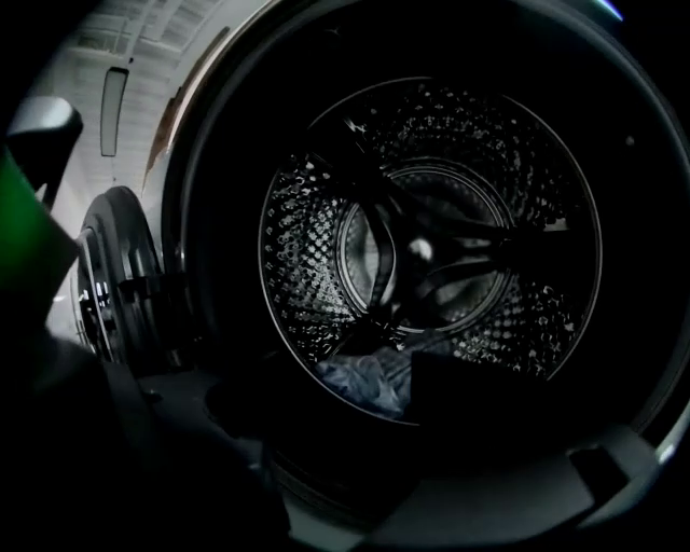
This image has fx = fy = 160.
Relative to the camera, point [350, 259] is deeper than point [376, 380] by 34.5 cm.
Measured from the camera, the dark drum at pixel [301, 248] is 40.9 cm away.
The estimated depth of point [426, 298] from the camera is 46.2 cm.
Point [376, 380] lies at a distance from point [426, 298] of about 34.4 cm.
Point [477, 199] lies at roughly 35.6 cm from the camera.
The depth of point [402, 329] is 49.5 cm.
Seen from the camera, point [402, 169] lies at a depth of 42.4 cm.
